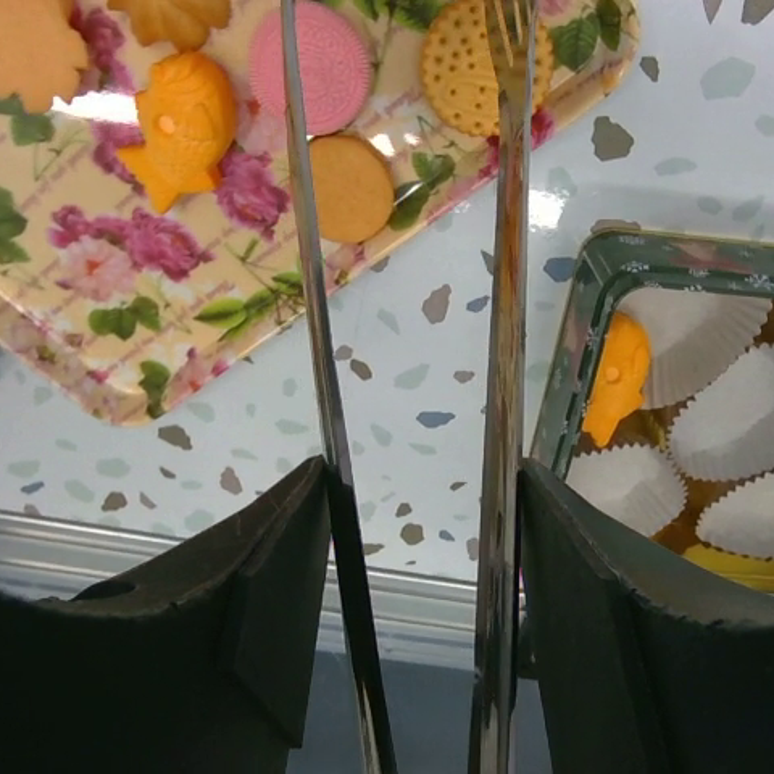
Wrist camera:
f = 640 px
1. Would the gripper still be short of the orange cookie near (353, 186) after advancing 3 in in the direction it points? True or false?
true
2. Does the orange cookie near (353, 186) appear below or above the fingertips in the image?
above
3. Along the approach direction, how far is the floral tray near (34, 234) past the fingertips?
around 5.7 in
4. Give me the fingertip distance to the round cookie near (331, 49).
around 6.4 in
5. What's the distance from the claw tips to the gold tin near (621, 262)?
around 5.5 in
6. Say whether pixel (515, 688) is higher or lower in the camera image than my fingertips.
lower
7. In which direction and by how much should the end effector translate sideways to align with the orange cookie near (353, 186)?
left: 1.1 in
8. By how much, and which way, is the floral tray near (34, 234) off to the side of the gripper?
left: 6.7 in
